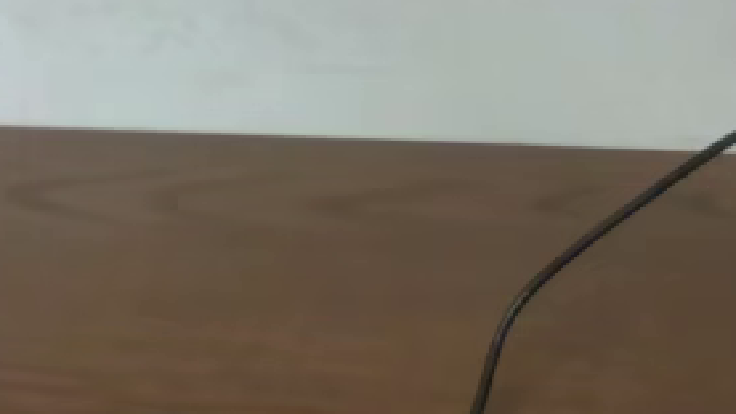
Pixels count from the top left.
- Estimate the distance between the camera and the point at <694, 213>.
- about 50.8 cm
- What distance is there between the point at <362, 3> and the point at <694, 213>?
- about 25.9 cm
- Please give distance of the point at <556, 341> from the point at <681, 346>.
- about 6.0 cm
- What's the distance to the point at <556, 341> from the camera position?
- about 40.3 cm
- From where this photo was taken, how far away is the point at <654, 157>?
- about 58.6 cm
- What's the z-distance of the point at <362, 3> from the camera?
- about 59.5 cm
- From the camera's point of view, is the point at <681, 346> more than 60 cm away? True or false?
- false
